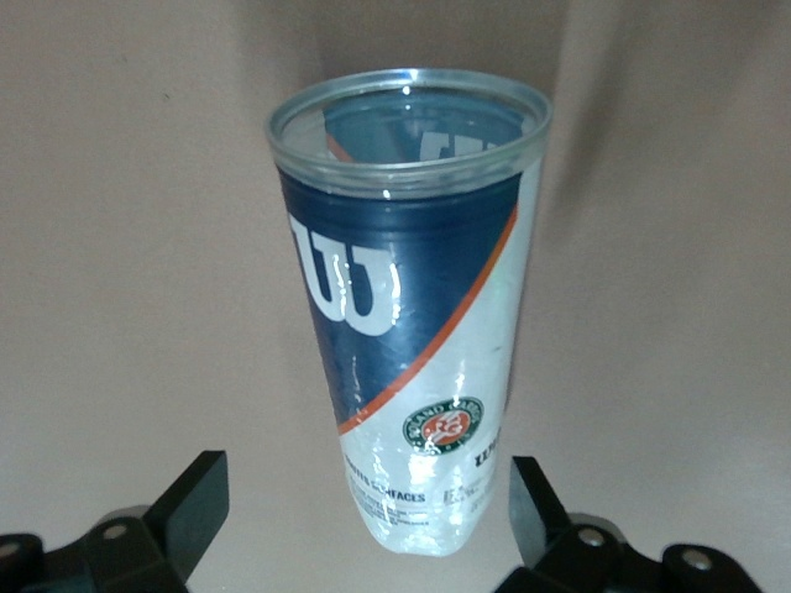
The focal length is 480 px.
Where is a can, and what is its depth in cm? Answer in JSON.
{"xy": [410, 166], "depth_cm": 10.3}
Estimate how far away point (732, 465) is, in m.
0.275
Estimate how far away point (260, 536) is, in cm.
39.0
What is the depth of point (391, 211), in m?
0.107
